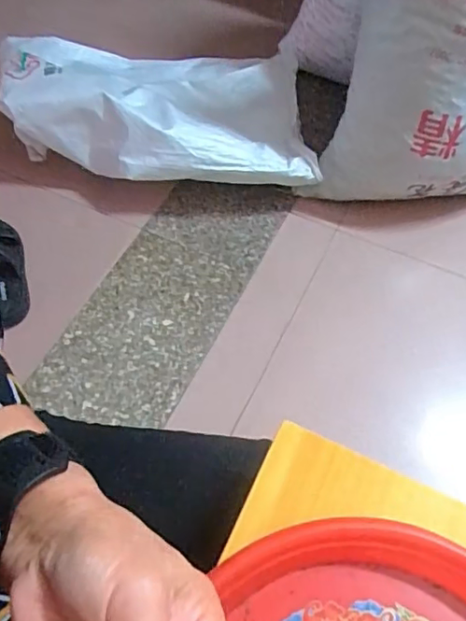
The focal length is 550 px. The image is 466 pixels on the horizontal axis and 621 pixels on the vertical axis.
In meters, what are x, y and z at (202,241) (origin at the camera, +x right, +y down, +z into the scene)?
(-0.060, -0.136, 1.065)

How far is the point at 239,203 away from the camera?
1120 mm

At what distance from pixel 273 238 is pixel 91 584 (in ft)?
2.945

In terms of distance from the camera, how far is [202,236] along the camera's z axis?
1070mm

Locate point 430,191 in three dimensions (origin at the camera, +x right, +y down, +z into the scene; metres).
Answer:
(0.377, -0.228, 1.049)

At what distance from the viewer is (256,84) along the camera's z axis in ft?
3.859

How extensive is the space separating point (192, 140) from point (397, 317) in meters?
0.493

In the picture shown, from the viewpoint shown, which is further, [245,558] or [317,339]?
[317,339]

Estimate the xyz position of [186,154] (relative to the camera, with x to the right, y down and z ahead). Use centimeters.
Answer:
(-8.6, -28.7, 98.9)

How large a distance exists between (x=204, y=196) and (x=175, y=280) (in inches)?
8.30

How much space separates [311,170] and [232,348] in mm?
392

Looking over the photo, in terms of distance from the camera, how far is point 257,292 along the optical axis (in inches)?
39.81

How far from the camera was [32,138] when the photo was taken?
103.7 cm

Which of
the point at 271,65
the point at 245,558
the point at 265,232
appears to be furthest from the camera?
the point at 271,65

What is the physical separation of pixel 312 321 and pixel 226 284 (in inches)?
6.73

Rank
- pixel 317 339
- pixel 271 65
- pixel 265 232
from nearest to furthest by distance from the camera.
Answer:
1. pixel 317 339
2. pixel 265 232
3. pixel 271 65

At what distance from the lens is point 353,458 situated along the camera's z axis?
0.353 metres

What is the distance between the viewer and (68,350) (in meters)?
0.925

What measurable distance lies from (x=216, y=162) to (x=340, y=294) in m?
0.339

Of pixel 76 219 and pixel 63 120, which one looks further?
pixel 76 219

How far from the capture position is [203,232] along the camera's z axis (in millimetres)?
1075

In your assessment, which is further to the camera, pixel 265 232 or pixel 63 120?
pixel 265 232

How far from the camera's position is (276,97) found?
1.180m
